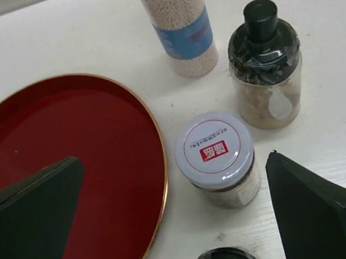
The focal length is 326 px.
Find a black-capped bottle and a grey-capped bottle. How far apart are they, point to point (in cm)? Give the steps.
Black-capped bottle: pixel (265, 77), depth: about 26.6 cm
Grey-capped bottle: pixel (173, 6), depth: about 29.7 cm
Gap across the image: about 10.3 cm
Depth gap = 29.7 - 26.6 = 3.1 cm
Straight-line distance = sqrt(gap across the image^2 + depth gap^2) = sqrt(10.3^2 + 3.1^2) = 10.8 cm
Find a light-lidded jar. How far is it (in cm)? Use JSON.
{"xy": [215, 159], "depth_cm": 24.6}
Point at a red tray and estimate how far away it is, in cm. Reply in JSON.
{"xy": [42, 159], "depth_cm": 40.0}
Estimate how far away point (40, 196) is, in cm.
10.8
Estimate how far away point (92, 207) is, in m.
0.355
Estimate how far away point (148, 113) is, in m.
0.366
